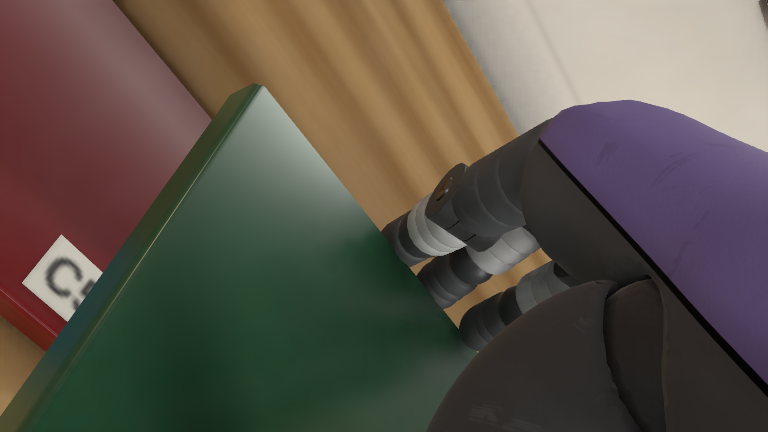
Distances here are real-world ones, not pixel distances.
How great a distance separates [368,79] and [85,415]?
0.288m

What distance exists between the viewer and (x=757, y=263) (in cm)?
6.8

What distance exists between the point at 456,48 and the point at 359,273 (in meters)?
0.336

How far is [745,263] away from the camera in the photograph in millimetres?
69

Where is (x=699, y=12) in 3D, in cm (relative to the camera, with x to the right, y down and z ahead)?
(20.6, -13.3, 47.0)

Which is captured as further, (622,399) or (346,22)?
(346,22)

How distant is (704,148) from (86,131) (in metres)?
0.176

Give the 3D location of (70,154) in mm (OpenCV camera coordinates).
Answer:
(-90, -18, 205)

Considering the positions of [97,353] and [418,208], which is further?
[418,208]

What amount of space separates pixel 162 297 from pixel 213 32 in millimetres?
182

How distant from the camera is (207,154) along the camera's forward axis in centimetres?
15.0

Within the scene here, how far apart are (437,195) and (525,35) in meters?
0.374

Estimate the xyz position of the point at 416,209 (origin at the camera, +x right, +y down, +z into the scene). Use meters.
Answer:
(0.008, -0.002, 0.182)

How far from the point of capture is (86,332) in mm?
118

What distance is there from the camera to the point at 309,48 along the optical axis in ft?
1.116

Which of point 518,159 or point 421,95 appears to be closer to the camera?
point 518,159

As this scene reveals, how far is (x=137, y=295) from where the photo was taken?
126 millimetres

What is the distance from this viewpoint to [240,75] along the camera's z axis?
294 mm

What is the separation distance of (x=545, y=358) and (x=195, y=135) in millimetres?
191

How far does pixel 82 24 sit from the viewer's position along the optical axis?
0.721 ft

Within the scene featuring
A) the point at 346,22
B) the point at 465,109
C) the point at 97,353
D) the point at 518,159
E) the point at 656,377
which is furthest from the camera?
the point at 465,109

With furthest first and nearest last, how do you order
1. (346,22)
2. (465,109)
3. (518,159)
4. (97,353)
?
1. (465,109)
2. (346,22)
3. (518,159)
4. (97,353)

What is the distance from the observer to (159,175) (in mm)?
230
